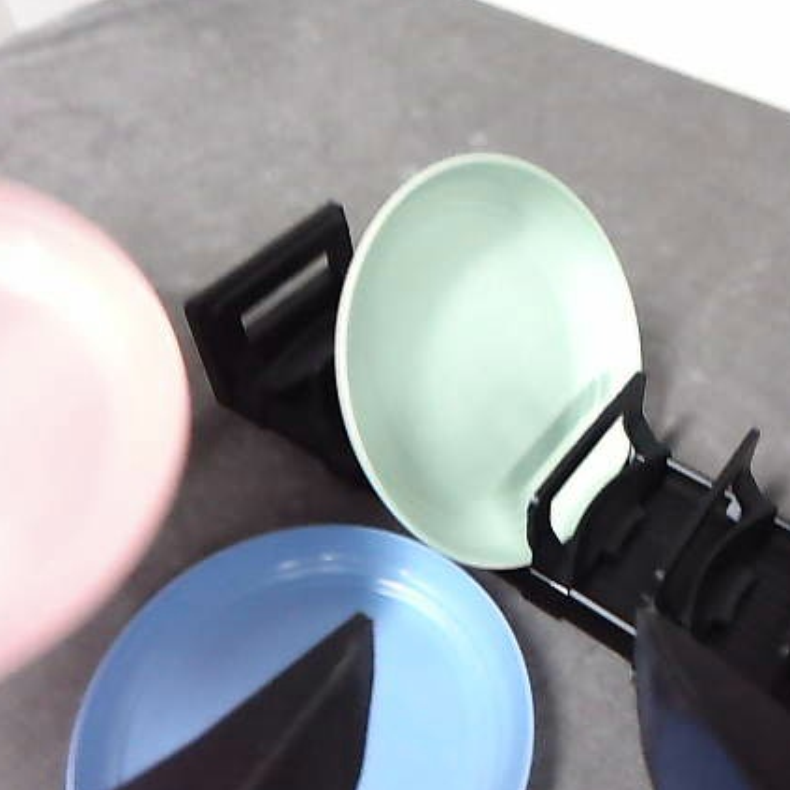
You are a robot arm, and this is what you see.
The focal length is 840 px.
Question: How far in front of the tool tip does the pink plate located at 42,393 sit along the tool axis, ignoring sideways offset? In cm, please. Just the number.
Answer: 20.9

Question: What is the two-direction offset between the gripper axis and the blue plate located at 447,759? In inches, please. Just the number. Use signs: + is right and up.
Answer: [-1.0, -7.8]

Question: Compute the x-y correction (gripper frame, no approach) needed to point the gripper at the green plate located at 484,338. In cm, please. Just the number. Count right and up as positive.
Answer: [-0.9, -3.7]

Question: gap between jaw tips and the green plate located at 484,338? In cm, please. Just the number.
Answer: 32.2

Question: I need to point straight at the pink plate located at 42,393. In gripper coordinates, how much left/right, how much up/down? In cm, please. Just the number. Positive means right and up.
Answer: [-17.9, -3.1]

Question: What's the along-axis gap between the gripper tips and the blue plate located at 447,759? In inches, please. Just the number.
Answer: 7.7

